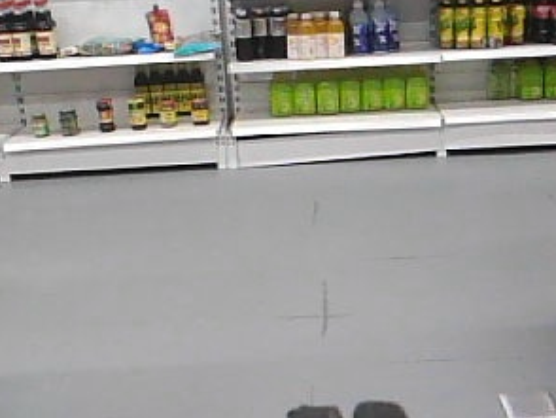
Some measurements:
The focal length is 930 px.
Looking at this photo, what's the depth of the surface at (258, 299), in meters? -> Looks like 2.668 meters.
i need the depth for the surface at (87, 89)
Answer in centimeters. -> About 431.6 centimeters from the camera.
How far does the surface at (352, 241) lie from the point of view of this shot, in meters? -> It's roughly 3.091 meters from the lens.
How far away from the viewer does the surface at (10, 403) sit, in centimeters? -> 220.2 centimeters or so.
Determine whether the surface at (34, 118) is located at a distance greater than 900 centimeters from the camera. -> No.
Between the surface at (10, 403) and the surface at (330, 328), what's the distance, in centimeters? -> Best guess: 80.1 centimeters.
